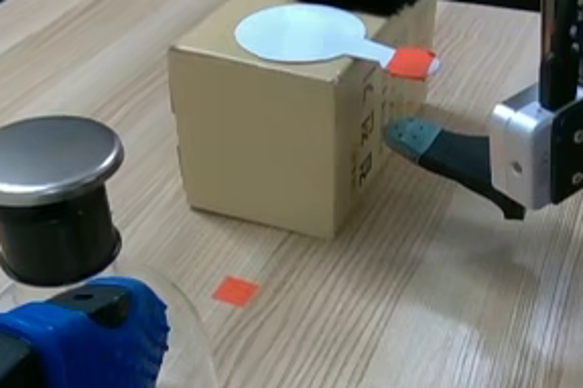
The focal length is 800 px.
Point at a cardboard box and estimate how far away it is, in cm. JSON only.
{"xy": [265, 153], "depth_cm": 43.9}
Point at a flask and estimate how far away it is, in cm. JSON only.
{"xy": [49, 216], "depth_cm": 24.3}
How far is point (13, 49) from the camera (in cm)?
66.8
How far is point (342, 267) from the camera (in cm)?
44.4
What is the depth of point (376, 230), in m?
0.470
